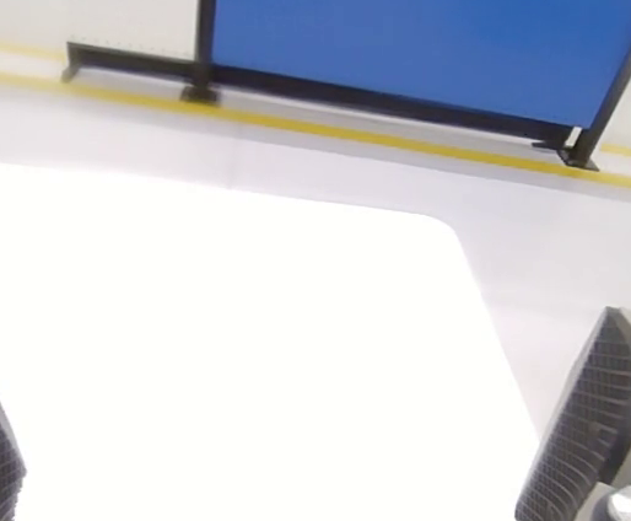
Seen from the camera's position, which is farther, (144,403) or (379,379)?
(379,379)

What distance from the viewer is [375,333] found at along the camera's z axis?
1.379ft

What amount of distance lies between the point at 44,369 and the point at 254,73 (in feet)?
6.454

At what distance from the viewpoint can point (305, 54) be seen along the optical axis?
213.5 centimetres

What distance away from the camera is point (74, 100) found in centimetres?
202.5

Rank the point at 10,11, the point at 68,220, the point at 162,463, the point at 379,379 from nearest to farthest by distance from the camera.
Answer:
the point at 162,463 → the point at 379,379 → the point at 68,220 → the point at 10,11

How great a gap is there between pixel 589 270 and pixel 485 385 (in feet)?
5.073

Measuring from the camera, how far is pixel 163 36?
209.7 cm

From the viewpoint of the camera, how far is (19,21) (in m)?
2.070

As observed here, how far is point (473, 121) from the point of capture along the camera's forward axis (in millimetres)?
2283

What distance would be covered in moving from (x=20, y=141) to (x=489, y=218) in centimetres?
144.5

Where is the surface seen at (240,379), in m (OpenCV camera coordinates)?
(-0.048, 0.075, 0.365)

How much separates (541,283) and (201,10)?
1.398m

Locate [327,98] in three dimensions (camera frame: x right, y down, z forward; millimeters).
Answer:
(37, -575, 2230)

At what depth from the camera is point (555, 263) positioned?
177.3 centimetres

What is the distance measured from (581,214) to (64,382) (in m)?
2.003

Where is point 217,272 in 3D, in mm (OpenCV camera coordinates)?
(-75, 10, 447)

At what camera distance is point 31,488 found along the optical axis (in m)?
0.280

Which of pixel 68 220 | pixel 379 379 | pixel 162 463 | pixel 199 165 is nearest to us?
pixel 162 463

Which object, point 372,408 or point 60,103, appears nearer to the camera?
point 372,408

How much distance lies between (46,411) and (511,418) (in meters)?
0.286

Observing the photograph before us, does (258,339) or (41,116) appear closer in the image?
(258,339)

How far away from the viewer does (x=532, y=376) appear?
1.383 m
